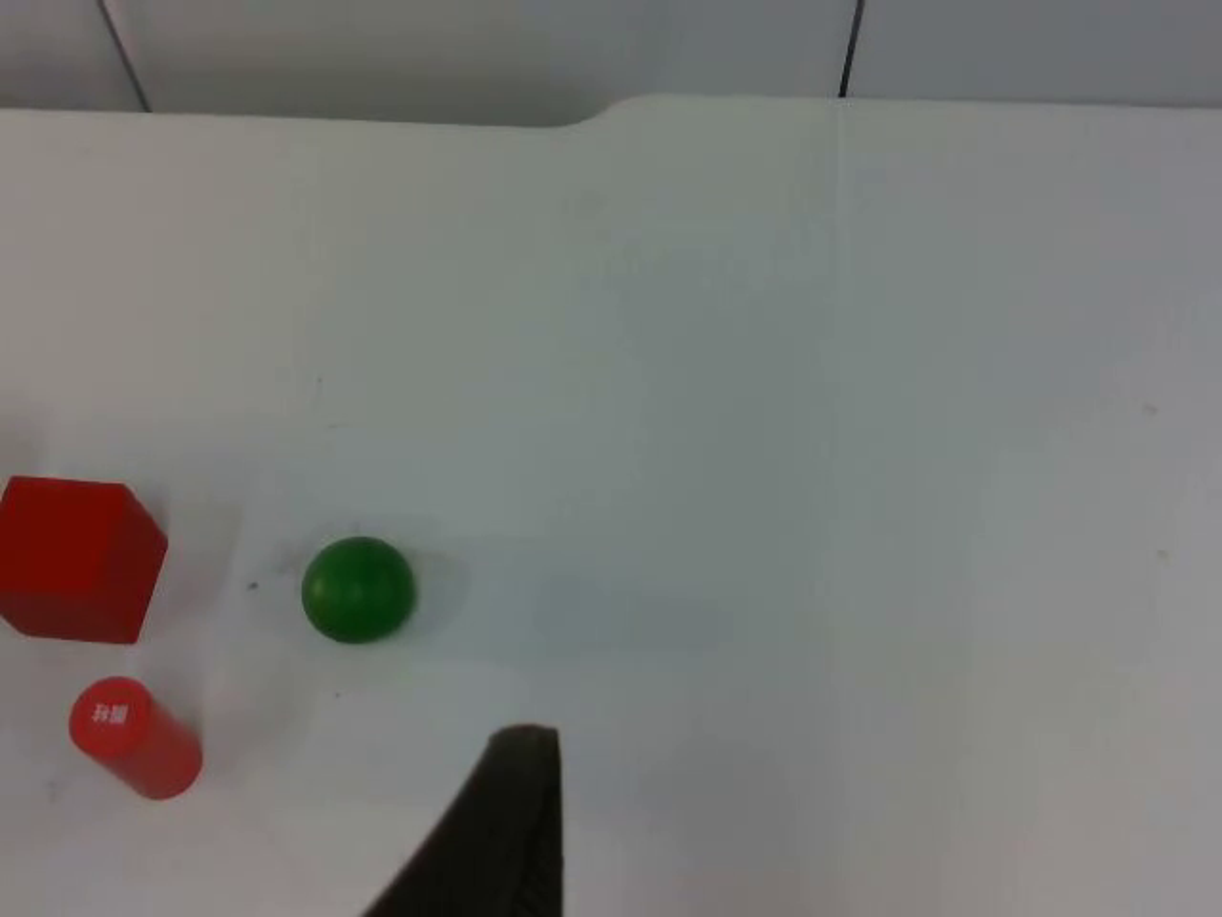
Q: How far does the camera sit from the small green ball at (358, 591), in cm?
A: 45 cm
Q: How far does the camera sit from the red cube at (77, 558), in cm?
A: 45 cm
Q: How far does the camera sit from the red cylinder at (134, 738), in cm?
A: 40 cm
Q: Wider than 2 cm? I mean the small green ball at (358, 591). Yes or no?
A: Yes
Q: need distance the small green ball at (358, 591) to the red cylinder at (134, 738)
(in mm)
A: 95 mm
